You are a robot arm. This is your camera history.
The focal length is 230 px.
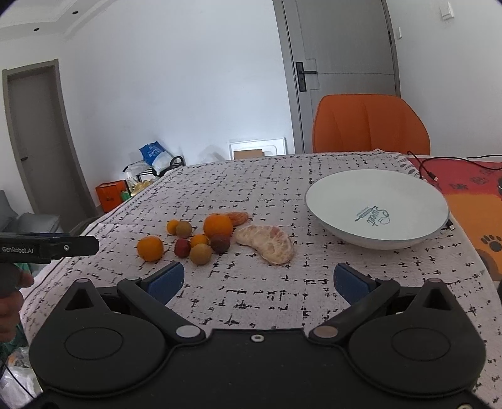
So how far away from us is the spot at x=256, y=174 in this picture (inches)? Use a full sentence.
The estimated depth of the spot at x=256, y=174 from the camera is 20.5 inches.

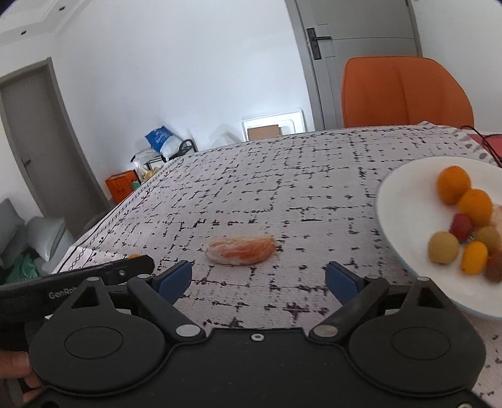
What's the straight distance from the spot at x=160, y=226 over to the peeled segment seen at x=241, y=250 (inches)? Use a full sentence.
Going straight from the spot at x=160, y=226 to the peeled segment seen at x=241, y=250 covers 5.8 inches.

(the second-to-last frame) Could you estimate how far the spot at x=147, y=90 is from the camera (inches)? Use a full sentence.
The distance from the camera to the spot at x=147, y=90 comes out to 69.6 inches.

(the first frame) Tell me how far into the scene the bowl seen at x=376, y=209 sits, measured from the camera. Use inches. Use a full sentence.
The camera depth at the bowl seen at x=376, y=209 is 12.4 inches.

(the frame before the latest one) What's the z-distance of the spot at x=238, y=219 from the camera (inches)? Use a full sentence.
The camera sees the spot at x=238, y=219 at a depth of 13.6 inches.

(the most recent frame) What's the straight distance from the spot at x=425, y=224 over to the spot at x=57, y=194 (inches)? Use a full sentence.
distance from the spot at x=425, y=224 to the spot at x=57, y=194 is roughly 108.1 inches

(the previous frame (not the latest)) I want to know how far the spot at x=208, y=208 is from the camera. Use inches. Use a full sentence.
The camera is separated from the spot at x=208, y=208 by 16.2 inches.

